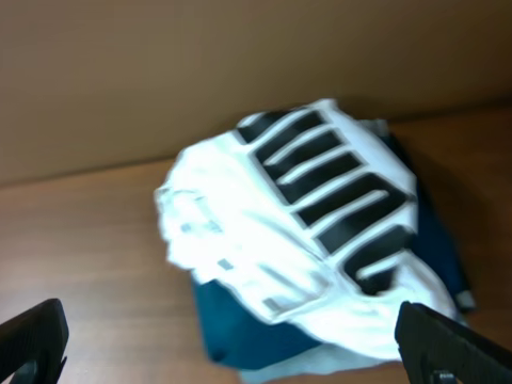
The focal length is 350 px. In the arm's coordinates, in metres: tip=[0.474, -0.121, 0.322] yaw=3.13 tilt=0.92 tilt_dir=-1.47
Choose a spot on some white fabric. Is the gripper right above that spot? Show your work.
White fabric: pixel (236, 236)
Going straight down, the gripper lands at: (281, 355)
Error right in the image ≈ -0.036 m
Error up in the image ≈ 0.102 m
Image right, in the arm's axes = (cos(yaw), sin(yaw)) = (cos(3.13), sin(3.13)) = (-1.000, 0.012)
Image up, in the arm's axes = (-sin(yaw), cos(yaw)) = (-0.012, -1.000)
Move = error right × image right + error up × image up = -0.036 × (-1.000, 0.012) + 0.102 × (-0.012, -1.000) = (0.035, -0.102) m
Target = tip + move = (0.474, -0.121) + (0.035, -0.102) = (0.509, -0.223) m
Length of the move = √(0.035² + (-0.102)²) = 0.108 m
Lined up (within 0.02 m)? 0.108 ≥ 0.02, so no
